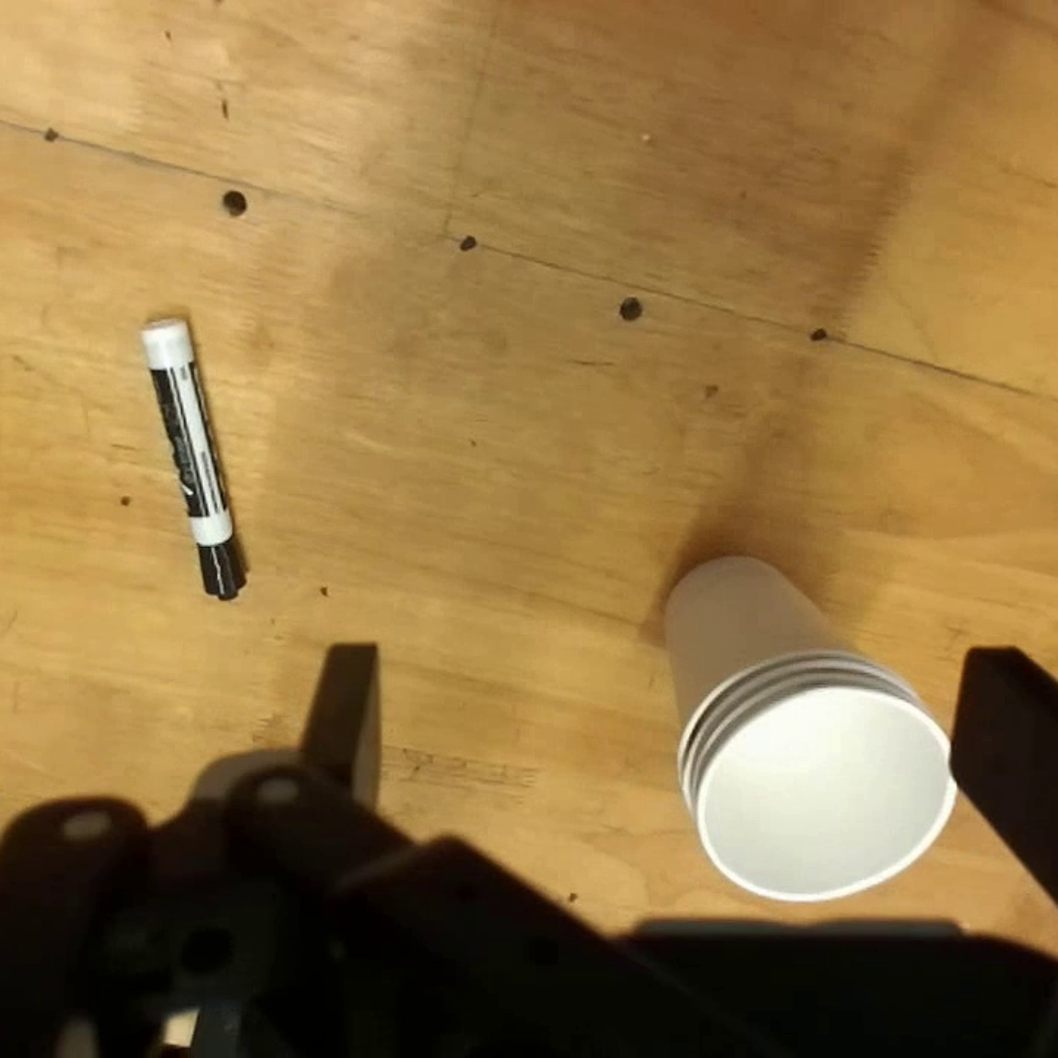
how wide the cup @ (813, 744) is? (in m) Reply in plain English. To grasp the cup @ (813, 744), the gripper must open about 0.081m.
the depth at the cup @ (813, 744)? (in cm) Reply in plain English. The distance between the lens and the cup @ (813, 744) is 36.1cm.
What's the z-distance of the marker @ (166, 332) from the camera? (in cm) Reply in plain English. The estimated depth of the marker @ (166, 332) from the camera is 41.2cm.
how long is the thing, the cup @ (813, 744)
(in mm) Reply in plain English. Tip to tip, the cup @ (813, 744) measures about 127mm.
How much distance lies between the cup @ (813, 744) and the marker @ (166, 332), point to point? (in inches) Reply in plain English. The distance of the cup @ (813, 744) from the marker @ (166, 332) is about 11.0in.
